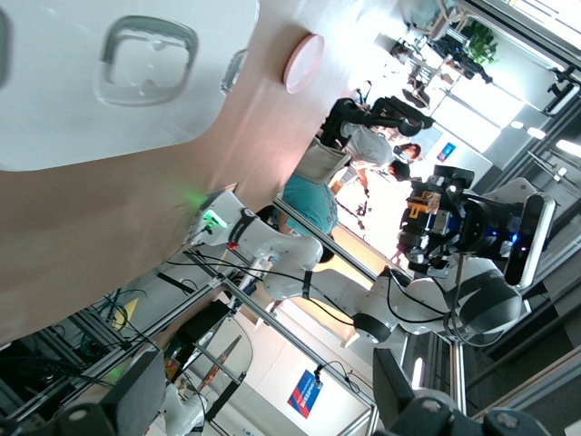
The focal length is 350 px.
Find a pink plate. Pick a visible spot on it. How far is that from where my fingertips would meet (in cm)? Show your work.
Where the fingertips would meet: at (271, 354), depth ≈ 16.4 cm
Pink plate: at (303, 63), depth ≈ 102.2 cm
Forward = object depth − fingertip depth = 102.2 − 16.4 = 85.8 cm
Right of the fingertips ≈ 4.0 cm
Down from the fingertips ≈ -52.5 cm
Total distance = √(forward² + right² + down²) = √(85.8² + 4.0² + (-52.5)²) = 100.7 cm
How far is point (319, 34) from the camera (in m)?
1.007
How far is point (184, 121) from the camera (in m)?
0.481
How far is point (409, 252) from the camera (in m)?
0.521
